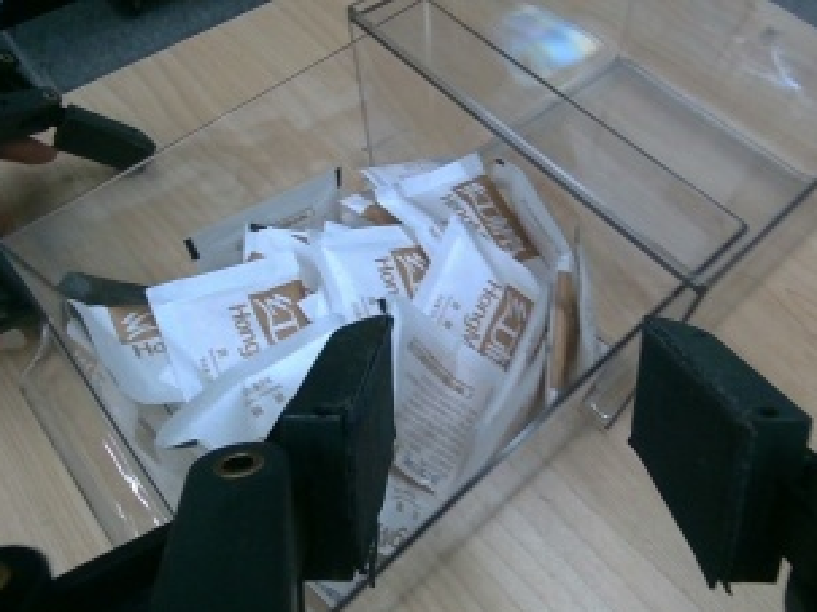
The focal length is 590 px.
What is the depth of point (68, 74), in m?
1.220
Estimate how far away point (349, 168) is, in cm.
25.2
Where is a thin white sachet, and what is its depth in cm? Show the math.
Location: (225, 311)
Edges: (166, 344), (306, 296)
Span in pixels = √((306 - 166)² + (344 - 296)²) = 148 px
Actual span ≈ 4.7 cm
Distance = focal length · actual span / span in pixels = 590 · 4.7 / 148 = 18.7 cm
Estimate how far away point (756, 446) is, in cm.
7.0
